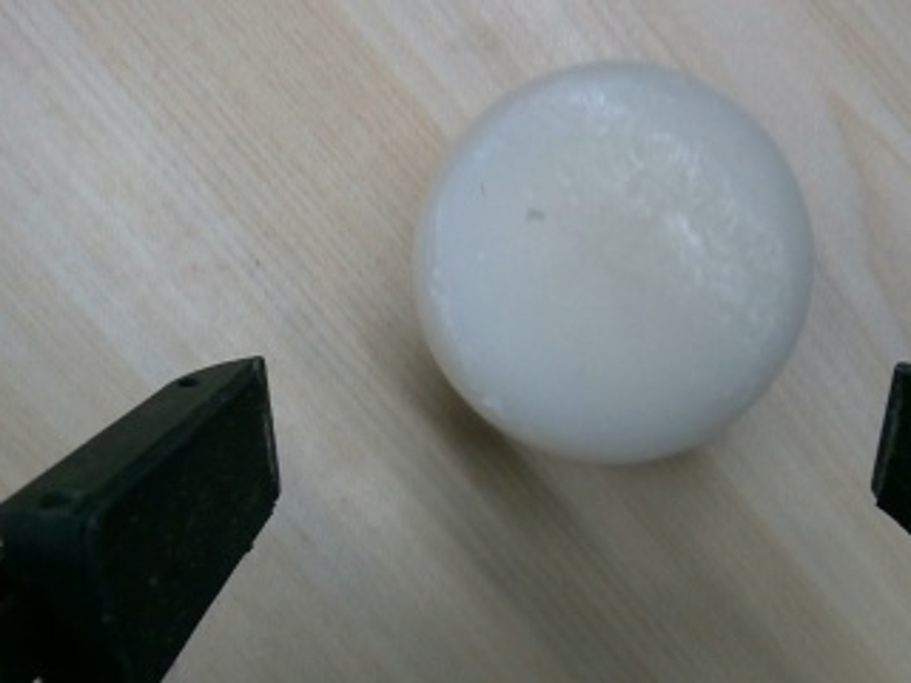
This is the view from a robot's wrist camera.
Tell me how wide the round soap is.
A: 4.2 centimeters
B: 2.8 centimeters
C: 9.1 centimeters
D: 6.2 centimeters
D: 6.2 centimeters
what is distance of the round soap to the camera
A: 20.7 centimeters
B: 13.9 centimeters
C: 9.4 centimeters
C: 9.4 centimeters
